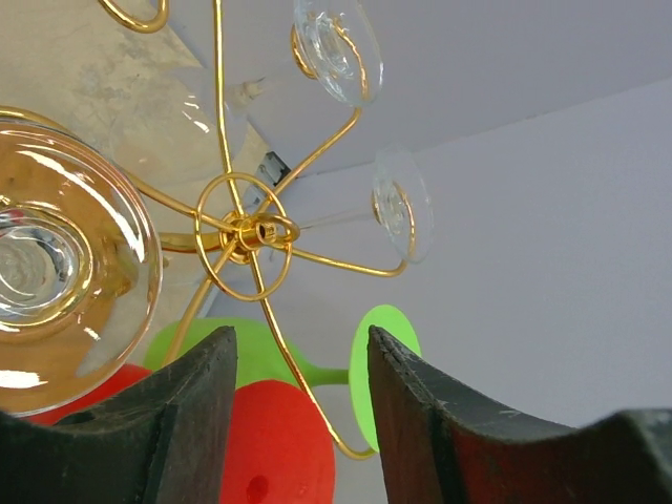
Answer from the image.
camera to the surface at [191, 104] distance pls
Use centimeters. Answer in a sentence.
Relative to the camera, the surface at [191, 104] sits at a depth of 58.2 centimeters.
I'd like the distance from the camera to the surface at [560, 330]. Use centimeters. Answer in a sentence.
The surface at [560, 330] sits 36.3 centimeters from the camera.
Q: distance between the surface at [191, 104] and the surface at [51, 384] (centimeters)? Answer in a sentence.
In the real scene, the surface at [191, 104] and the surface at [51, 384] are separated by 54.0 centimeters, point to point.
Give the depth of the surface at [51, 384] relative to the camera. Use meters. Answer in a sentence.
From the lens, the surface at [51, 384] is about 0.104 meters away.
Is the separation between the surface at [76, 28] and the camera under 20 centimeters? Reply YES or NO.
NO.
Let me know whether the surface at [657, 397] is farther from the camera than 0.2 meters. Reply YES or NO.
YES.
